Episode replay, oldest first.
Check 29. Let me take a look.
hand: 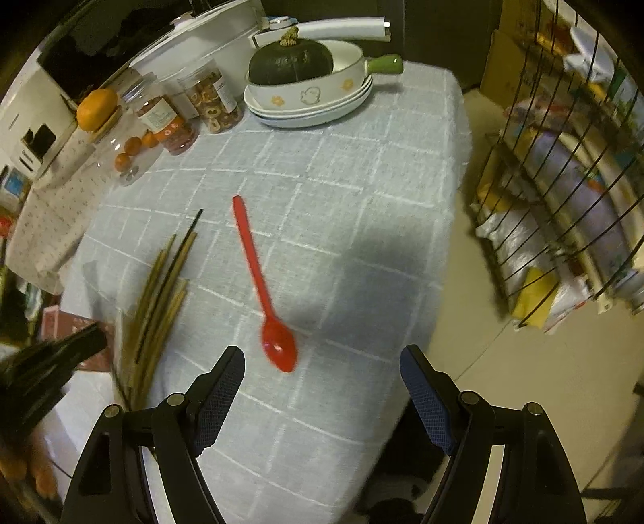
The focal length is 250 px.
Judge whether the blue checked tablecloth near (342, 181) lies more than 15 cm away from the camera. yes
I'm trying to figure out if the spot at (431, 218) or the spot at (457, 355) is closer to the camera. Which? the spot at (431, 218)
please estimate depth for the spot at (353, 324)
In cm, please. 19.9 cm
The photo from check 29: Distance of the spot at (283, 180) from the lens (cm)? 25.0 cm
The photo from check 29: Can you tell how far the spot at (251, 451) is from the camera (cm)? 18.1 cm
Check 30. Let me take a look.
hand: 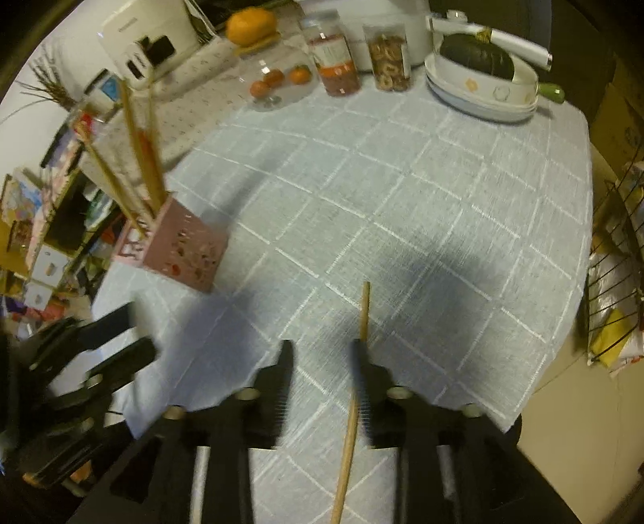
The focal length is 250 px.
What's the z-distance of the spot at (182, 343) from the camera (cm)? 25.3 cm
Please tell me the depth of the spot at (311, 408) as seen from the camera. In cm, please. 19.2 cm
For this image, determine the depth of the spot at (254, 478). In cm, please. 18.2 cm
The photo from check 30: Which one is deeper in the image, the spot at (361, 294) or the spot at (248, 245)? the spot at (248, 245)
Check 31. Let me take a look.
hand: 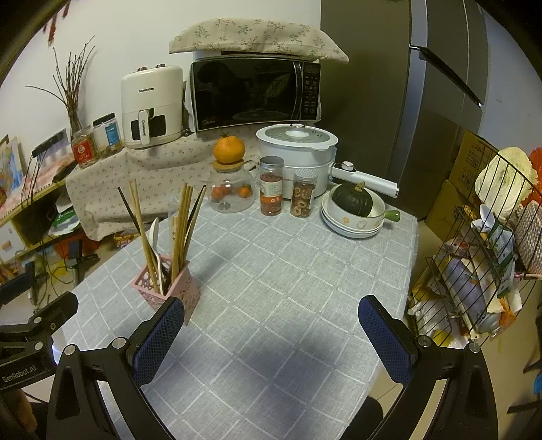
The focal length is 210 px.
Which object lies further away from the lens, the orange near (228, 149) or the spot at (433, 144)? the spot at (433, 144)
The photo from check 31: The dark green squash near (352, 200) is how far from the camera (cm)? 44.7 cm
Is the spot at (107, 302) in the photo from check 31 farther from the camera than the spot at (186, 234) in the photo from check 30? yes
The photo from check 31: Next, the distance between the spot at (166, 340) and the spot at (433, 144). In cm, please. 93.4 cm
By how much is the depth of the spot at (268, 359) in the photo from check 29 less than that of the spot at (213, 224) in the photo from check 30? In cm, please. 8.8 cm
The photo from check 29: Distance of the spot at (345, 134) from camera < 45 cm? yes
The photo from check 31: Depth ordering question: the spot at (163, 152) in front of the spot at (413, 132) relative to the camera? no
